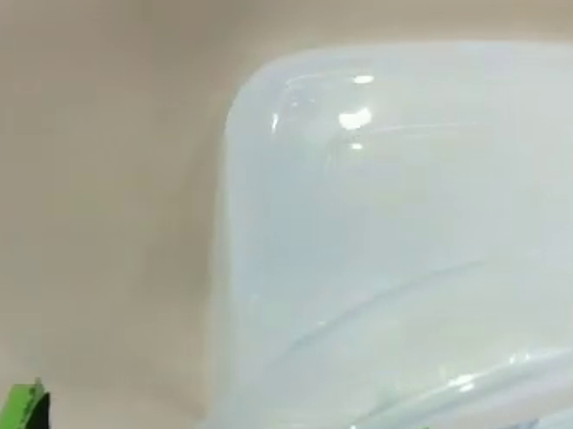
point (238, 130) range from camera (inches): 5.9
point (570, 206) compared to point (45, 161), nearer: point (45, 161)
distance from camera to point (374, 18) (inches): 5.5
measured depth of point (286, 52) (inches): 5.5
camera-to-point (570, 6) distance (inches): 5.8
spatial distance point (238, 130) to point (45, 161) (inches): 1.9
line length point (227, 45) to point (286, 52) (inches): 0.5
